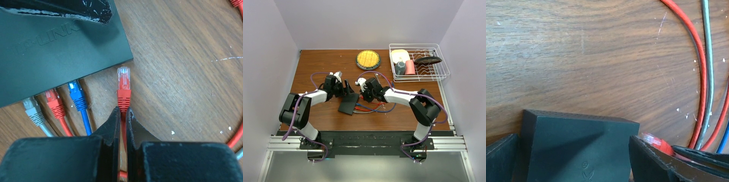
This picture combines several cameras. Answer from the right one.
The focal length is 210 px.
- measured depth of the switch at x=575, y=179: 15.6 centimetres
